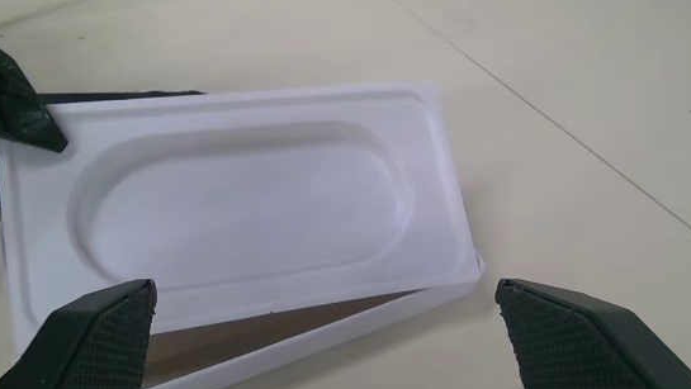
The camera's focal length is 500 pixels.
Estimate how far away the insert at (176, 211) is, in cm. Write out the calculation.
Real span ≈ 16.4 cm
Edges: (3, 230), (455, 182)
Span in the image = √((455 − 3)² + (230 − 182)²) = 455 px
Depth = focal length × real span ÷ span in the image = 500 × 16.4 ÷ 455 = 18.0 cm
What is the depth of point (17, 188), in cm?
15.8
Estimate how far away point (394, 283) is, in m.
0.182
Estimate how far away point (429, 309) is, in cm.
19.5
